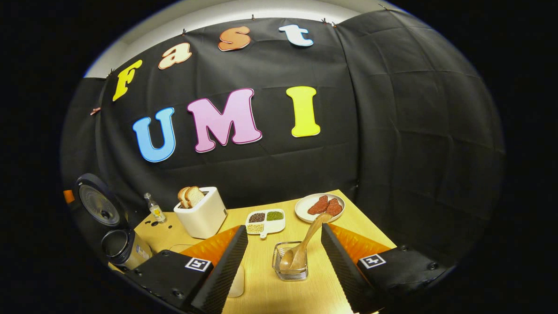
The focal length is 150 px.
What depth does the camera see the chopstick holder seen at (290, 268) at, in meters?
0.230 m.
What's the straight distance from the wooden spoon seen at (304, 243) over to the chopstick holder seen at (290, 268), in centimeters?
7.2 cm.
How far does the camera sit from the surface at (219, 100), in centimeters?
66.7 cm.
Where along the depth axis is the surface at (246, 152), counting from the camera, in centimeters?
74.2 cm.
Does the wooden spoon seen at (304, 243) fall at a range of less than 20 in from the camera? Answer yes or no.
Yes.
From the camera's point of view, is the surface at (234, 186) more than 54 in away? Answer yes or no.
No.
